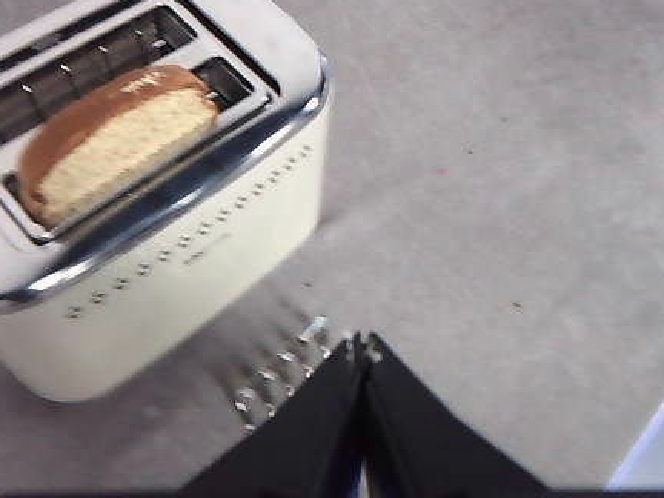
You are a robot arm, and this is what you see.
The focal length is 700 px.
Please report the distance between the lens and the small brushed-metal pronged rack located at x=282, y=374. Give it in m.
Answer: I'd estimate 0.518 metres.
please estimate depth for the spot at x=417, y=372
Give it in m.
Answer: 0.522 metres or so.
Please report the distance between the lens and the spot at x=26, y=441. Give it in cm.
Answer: Estimated at 48.7 centimetres.
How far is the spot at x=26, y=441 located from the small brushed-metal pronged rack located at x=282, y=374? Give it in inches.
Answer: The distance is about 6.9 inches.
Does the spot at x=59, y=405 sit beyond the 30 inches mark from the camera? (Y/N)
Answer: N
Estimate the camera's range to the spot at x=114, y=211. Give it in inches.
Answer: Its depth is about 14.4 inches.
